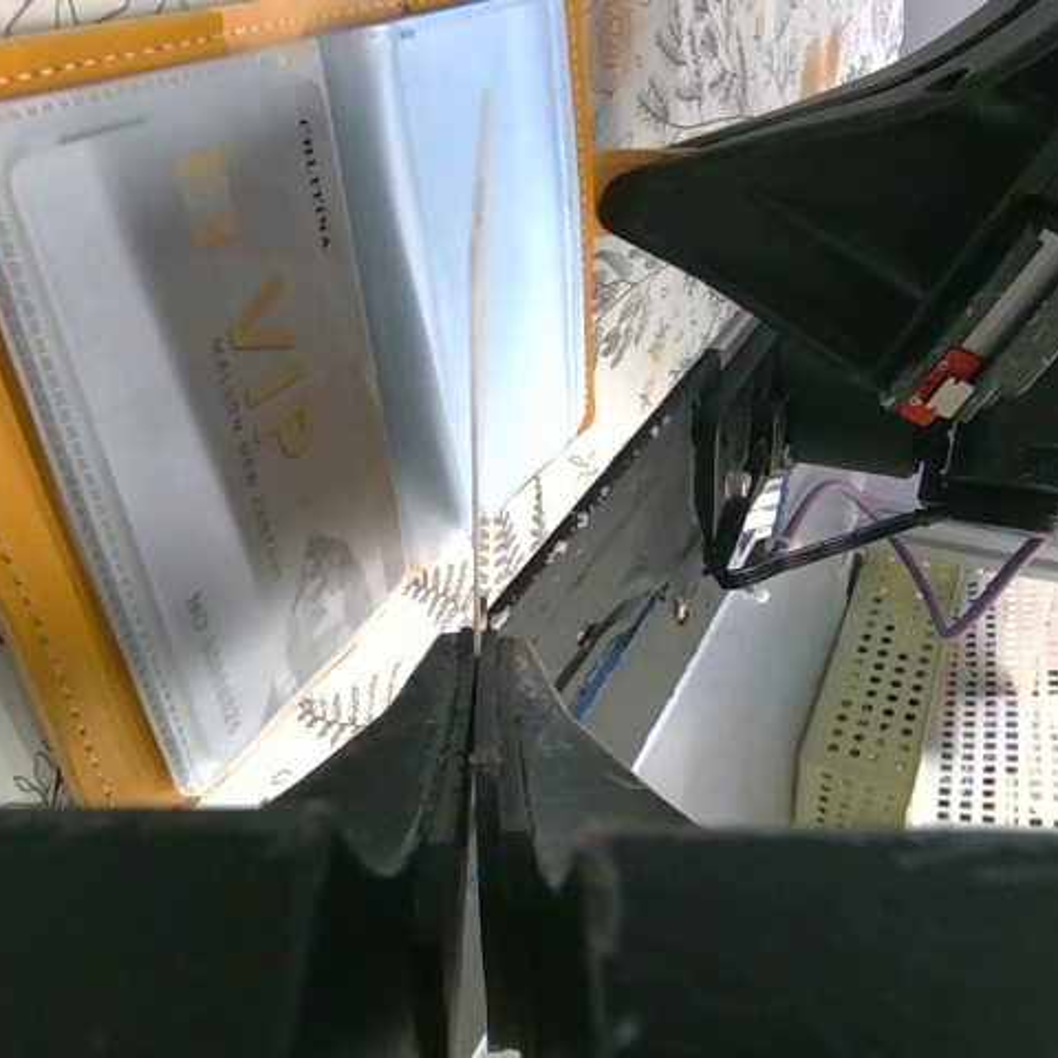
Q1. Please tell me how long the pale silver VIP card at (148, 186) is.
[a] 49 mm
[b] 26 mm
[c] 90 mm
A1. c

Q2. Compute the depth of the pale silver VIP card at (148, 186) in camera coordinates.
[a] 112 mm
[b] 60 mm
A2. a

